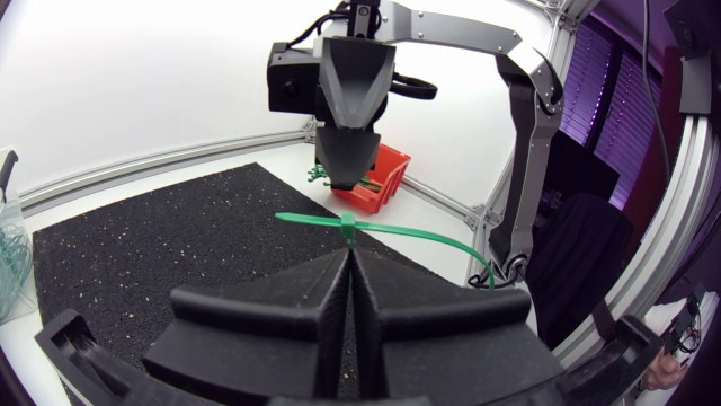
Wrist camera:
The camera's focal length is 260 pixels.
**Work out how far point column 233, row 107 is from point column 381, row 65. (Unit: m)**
Approximately 0.621 m.

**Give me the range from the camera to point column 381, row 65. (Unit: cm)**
Approximately 15.2 cm.

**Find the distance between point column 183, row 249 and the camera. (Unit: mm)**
Approximately 324 mm.

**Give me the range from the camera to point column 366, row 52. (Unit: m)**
Approximately 0.150 m.

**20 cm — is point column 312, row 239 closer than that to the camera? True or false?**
False.

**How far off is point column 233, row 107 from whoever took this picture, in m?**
Approximately 0.646 m.

